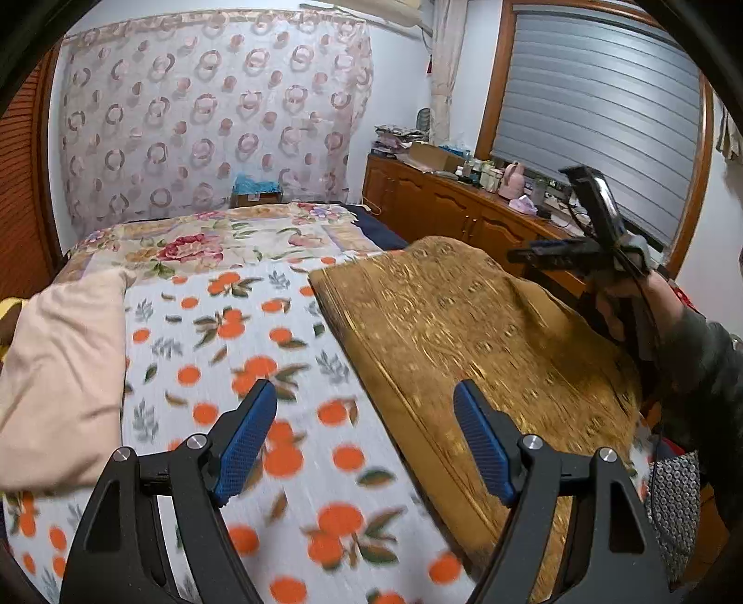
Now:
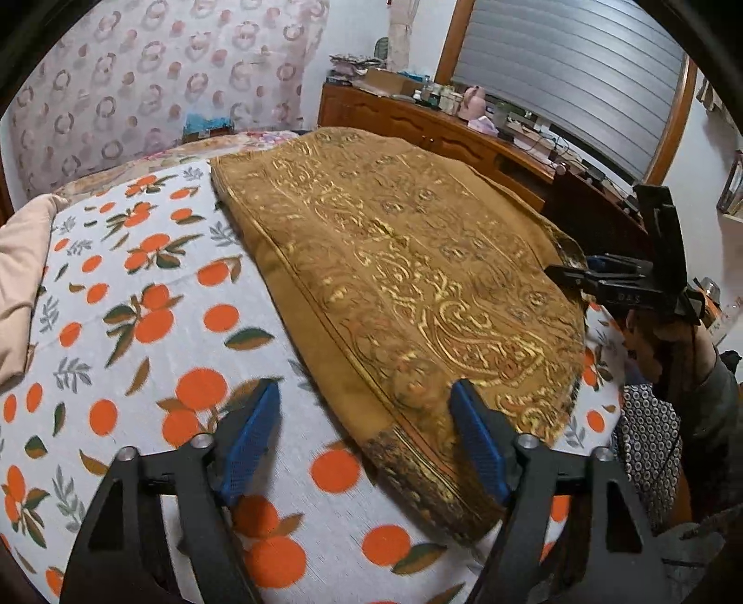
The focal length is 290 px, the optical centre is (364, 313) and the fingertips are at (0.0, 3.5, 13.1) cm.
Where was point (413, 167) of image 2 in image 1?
[500, 293]
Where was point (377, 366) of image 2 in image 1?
[485, 500]
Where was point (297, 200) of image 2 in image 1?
[407, 337]
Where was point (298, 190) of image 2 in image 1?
[405, 325]
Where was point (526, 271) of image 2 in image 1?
[588, 393]
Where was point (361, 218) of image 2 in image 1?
[460, 359]
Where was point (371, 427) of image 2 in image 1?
[477, 542]
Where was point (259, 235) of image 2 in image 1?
[383, 380]
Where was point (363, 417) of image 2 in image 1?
[472, 536]
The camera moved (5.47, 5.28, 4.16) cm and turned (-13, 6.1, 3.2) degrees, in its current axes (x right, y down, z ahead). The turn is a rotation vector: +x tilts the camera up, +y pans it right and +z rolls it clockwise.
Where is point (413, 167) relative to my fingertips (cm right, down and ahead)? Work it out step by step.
In image 1: (500, 293)
Lens distortion: too large to triangulate
Depth ≈ 27.2 cm
Right of the camera ≈ 5.1 cm
Down from the camera ≈ -15.3 cm
From the fingertips = (right, down, depth) - fingertips = (5.1, -15.3, 27.2) - (0.0, 3.5, 13.1) = (5.1, -18.8, 14.1) cm
Between the fingers? no
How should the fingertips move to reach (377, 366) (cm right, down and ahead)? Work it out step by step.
In image 1: (485, 500)
Lens distortion: too large to triangulate
Depth ≈ 12.1 cm
Right of the camera = (x - centre x) × depth / focal length = (377 - 364) × 12.1 / 290 = 0.5 cm
Down from the camera = (y - centre y) × depth / focal length = (366 - 313) × 12.1 / 290 = 2.2 cm
From the fingertips = (right, down, depth) - fingertips = (0.5, 2.2, 12.1) - (0.0, 3.5, 13.1) = (0.5, -1.3, -1.0) cm
Between the fingers? maybe
